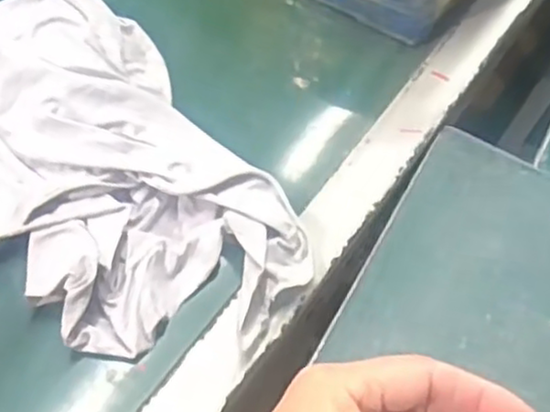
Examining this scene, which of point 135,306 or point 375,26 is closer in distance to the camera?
point 135,306

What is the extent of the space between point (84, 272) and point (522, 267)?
1.188 feet

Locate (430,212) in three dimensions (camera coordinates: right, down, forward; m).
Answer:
(0.135, 0.006, 0.651)

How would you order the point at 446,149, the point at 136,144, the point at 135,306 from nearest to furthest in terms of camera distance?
1. the point at 135,306
2. the point at 136,144
3. the point at 446,149

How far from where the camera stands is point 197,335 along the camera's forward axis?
55.9cm

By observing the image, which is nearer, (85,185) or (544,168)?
(85,185)

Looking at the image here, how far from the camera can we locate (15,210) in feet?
1.903

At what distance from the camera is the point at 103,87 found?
0.627 meters

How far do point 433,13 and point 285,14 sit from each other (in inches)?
5.77

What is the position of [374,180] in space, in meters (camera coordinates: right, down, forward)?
(0.087, -0.022, 0.652)

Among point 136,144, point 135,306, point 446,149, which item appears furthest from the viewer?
point 446,149

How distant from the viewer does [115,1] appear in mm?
738

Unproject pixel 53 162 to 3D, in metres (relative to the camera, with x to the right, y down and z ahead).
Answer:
(-0.186, -0.037, 0.598)

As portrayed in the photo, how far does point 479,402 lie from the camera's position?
0.811 feet

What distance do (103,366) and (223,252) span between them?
0.131m

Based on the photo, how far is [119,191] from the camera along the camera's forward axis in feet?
1.948

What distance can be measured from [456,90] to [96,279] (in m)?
0.384

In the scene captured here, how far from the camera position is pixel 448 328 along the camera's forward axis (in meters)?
0.599

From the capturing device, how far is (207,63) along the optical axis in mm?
706

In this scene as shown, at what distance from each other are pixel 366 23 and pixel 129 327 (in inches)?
16.05

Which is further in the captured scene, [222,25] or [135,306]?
[222,25]

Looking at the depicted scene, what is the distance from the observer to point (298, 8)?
77.0 centimetres

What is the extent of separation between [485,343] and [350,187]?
169mm
